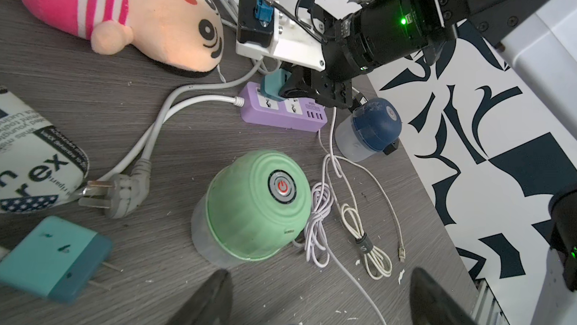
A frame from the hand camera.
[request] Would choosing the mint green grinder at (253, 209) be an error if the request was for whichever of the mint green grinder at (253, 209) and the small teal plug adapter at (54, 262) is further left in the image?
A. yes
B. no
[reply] A. yes
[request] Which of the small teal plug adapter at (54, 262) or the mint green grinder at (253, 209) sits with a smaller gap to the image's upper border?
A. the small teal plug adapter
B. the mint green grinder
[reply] B. the mint green grinder
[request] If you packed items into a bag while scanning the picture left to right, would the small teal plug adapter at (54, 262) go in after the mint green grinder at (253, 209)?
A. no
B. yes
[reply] A. no
